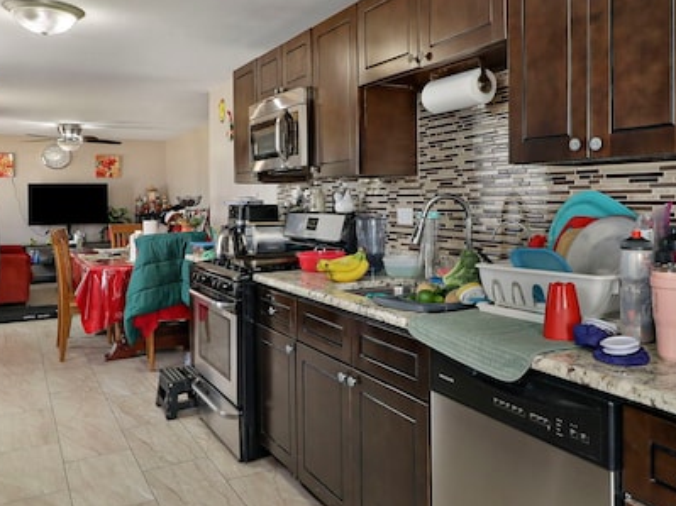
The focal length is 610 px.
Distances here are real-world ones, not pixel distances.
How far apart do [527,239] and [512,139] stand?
54 cm

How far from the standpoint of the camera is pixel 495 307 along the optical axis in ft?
5.95

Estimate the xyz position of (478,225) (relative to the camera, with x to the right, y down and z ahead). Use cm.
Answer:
(61, -12, 259)

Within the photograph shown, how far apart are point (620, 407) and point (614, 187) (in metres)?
1.01

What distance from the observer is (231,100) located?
523 cm

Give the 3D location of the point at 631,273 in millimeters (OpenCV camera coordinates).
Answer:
(695, 48, 1395)

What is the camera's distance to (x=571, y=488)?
1.27 meters

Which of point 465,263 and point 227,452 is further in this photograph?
point 227,452

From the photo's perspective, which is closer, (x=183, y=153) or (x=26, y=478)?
(x=26, y=478)

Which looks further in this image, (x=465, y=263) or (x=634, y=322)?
(x=465, y=263)

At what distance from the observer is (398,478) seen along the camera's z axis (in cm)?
191

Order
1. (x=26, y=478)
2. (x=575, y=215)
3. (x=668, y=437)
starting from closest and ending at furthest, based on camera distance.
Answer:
(x=668, y=437), (x=575, y=215), (x=26, y=478)

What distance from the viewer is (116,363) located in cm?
491

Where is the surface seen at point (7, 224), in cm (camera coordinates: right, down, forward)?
(-526, -49, 1012)

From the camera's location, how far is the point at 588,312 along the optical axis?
1.55 meters

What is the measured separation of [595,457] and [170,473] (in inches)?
86.5

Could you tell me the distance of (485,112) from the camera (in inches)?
98.0

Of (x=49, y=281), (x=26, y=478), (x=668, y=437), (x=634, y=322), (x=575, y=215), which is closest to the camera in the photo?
(x=668, y=437)

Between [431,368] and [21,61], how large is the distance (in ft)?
13.8

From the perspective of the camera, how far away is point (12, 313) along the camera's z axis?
263 inches

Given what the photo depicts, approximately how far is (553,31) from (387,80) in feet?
3.33

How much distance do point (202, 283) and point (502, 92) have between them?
193 centimetres

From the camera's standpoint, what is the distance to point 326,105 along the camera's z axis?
123 inches
